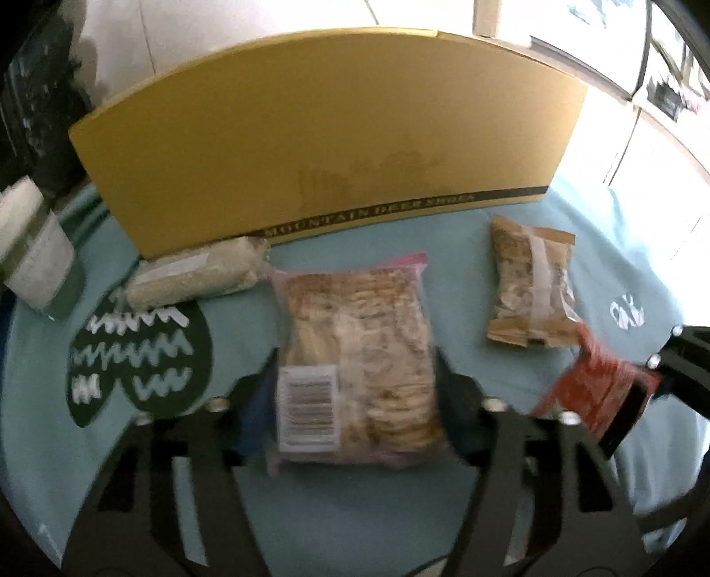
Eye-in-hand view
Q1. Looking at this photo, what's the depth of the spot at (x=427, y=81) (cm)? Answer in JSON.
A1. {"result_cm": 10.1}

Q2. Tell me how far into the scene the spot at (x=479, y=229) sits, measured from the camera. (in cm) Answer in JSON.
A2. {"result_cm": 17.4}

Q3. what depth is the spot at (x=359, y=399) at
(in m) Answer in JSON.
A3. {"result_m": 0.087}

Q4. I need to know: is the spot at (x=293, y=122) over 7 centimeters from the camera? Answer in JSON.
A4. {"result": true}

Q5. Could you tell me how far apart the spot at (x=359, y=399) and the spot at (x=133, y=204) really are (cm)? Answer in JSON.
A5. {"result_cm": 15.0}

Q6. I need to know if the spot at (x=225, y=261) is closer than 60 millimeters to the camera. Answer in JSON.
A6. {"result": false}

